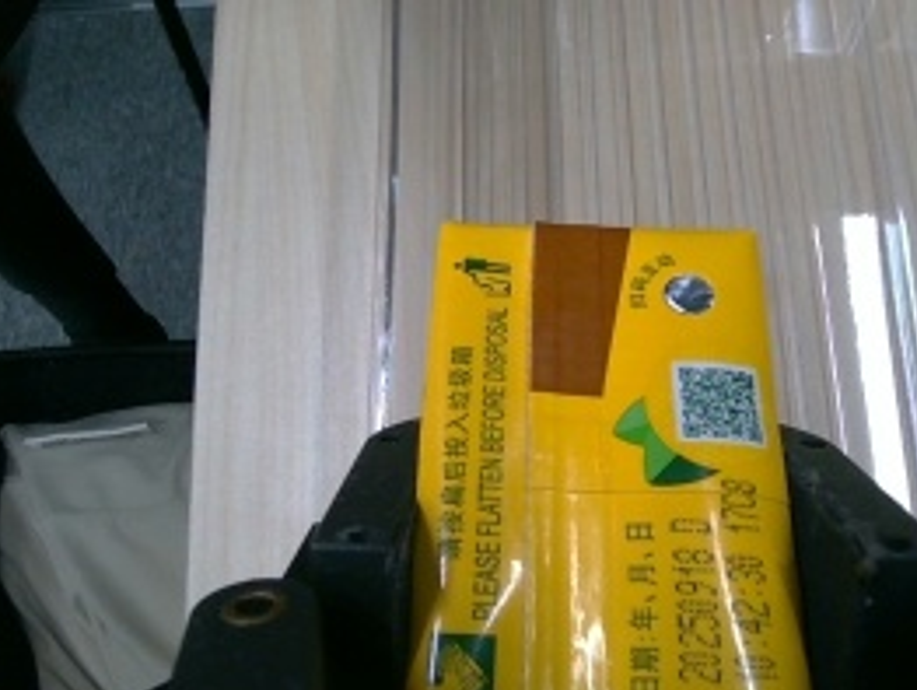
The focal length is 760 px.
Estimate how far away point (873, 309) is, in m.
0.207
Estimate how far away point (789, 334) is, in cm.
20.7
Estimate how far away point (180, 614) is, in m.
0.280
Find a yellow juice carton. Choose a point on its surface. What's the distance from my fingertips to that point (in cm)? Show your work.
Where the fingertips would meet: at (577, 464), depth ≈ 11.2 cm
Yellow juice carton: at (607, 674), depth ≈ 6.5 cm
Ahead = object depth - fingertip depth = 6.5 - 11.2 = -4.7 cm
Right of the fingertips ≈ -0.1 cm
Down from the fingertips ≈ 1.5 cm
Straight-line distance = sqrt(ahead^2 + right^2 + down^2) = sqrt((-4.7)^2 + (-0.1)^2 + 1.5^2) = 4.9 cm
